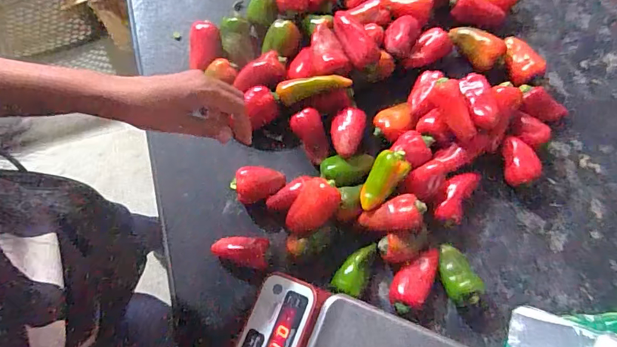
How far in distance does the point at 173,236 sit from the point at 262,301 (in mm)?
149

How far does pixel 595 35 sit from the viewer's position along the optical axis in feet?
1.98

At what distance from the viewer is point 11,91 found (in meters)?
0.37

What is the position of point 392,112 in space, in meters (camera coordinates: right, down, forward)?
(0.116, -0.084, 0.574)

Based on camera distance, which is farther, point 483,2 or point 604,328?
point 483,2

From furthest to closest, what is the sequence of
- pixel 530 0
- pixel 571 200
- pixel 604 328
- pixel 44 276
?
pixel 530 0 > pixel 571 200 > pixel 604 328 > pixel 44 276

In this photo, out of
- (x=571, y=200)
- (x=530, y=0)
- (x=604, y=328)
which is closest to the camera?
(x=604, y=328)

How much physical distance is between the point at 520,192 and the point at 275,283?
35.1cm

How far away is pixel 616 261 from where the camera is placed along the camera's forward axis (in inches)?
20.82

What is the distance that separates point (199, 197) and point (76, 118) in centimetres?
95.8

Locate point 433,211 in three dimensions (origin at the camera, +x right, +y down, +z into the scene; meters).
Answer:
(0.159, 0.048, 0.531)

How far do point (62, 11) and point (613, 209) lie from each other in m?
1.41

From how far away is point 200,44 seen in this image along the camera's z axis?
24.03 inches

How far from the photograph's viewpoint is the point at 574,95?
58.8 centimetres

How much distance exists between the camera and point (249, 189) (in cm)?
55.0

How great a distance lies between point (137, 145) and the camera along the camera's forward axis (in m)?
1.35

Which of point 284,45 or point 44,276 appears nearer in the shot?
point 44,276

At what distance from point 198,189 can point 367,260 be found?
0.789 ft

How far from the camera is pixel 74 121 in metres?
1.32

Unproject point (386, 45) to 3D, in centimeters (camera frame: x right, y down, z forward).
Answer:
(10.9, -17.9, 58.1)

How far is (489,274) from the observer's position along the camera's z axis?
0.53m

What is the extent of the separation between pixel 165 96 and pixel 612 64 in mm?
612
